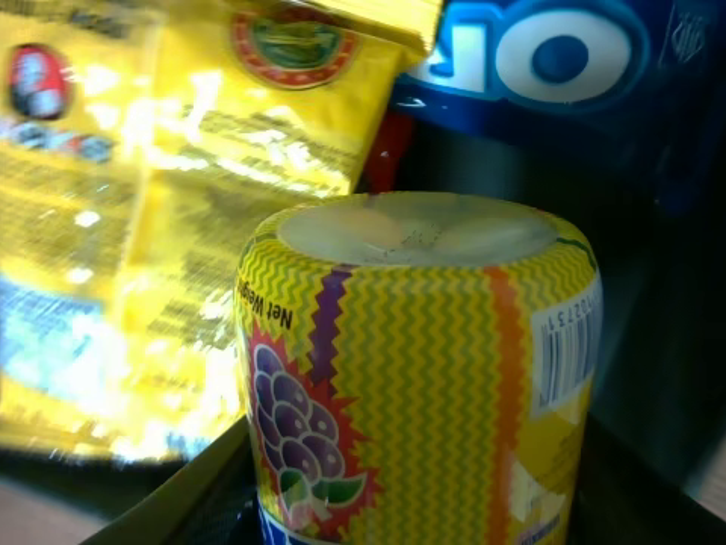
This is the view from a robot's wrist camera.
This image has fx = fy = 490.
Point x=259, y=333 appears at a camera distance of six centimetres.
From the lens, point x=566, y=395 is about six centimetres away.
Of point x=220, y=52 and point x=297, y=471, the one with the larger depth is point x=220, y=52.
